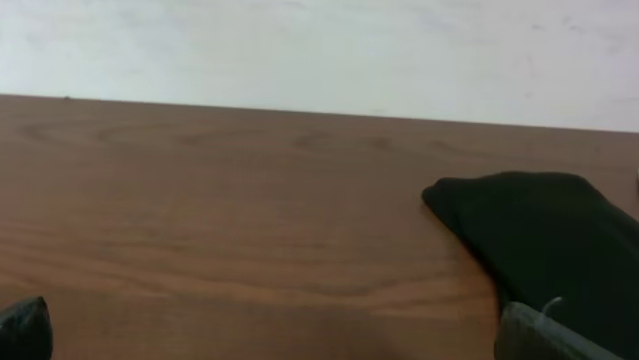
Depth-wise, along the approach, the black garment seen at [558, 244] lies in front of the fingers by 23.1 cm.
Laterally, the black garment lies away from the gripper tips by 22.5 cm to the right.
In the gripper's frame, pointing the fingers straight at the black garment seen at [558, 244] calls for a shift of 22.5 cm to the right and 13.1 cm down.
